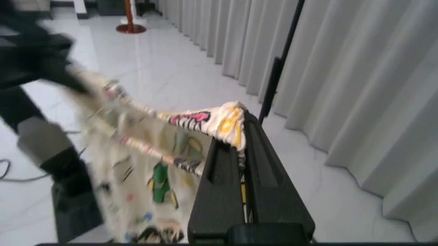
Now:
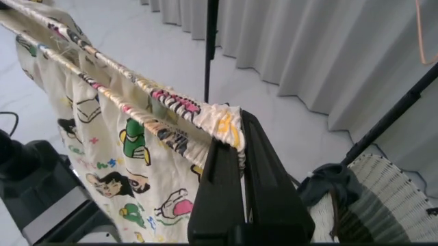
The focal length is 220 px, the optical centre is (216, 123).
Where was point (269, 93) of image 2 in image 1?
[316, 160]
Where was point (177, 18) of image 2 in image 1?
[236, 72]
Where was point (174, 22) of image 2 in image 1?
[232, 74]
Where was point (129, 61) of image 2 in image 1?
[185, 103]
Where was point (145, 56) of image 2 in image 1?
[200, 101]
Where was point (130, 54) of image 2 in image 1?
[187, 97]
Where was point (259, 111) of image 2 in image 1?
[301, 178]
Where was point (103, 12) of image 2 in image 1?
[173, 58]
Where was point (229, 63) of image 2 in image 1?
[279, 122]
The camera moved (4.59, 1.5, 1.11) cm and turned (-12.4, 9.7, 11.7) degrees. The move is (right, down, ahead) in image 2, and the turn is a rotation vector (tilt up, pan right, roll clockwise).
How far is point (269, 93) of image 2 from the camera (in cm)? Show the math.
Match in image 1: (316, 160)
Lens distortion: small
With the camera's turn undone = (316, 160) rotated by (12.4, -9.7, -11.7) degrees = (274, 95)
Shift in x = 274 − 269 = 5 px, too small to triangulate
Depth ≈ 159.3 cm
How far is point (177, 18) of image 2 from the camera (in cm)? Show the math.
Match in image 1: (236, 72)
Lens distortion: small
With the camera's turn undone = (236, 72) rotated by (12.4, -9.7, -11.7) degrees = (182, 19)
Shift in x = 182 − 177 = 5 px, too small to triangulate
Depth ≈ 204.6 cm
